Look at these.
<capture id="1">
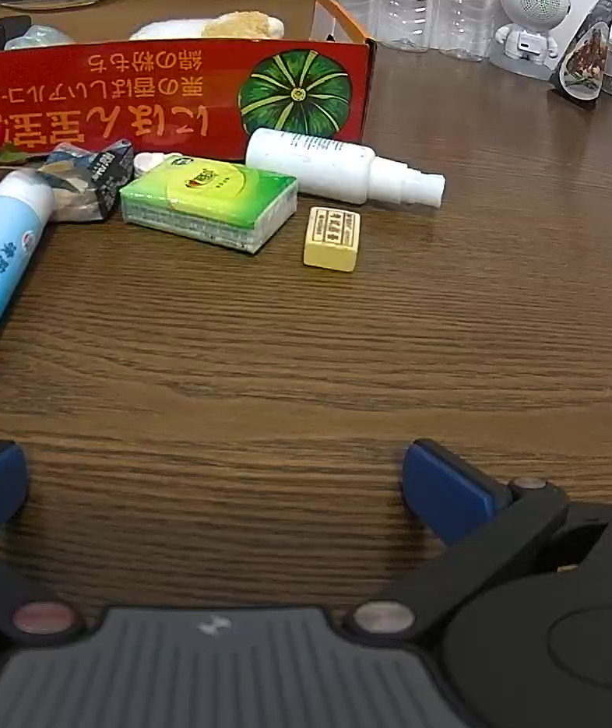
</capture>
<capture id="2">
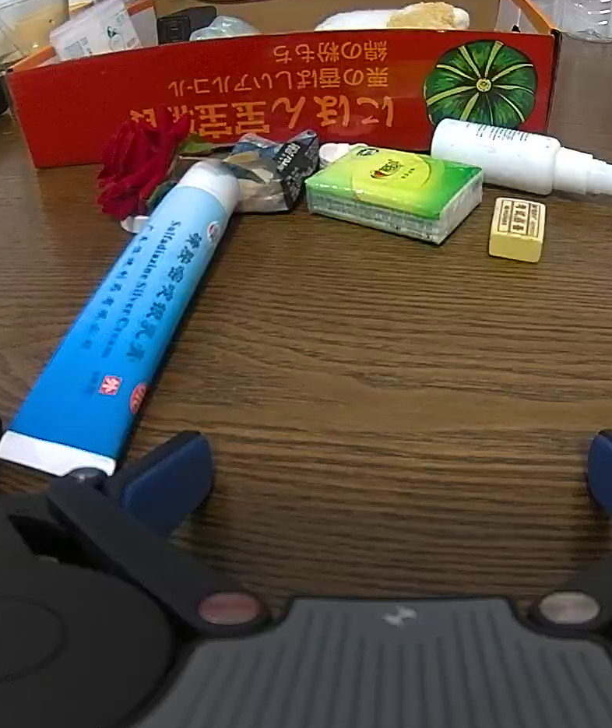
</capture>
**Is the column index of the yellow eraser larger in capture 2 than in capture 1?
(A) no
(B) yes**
B

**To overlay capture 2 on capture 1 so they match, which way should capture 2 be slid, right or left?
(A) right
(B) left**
B

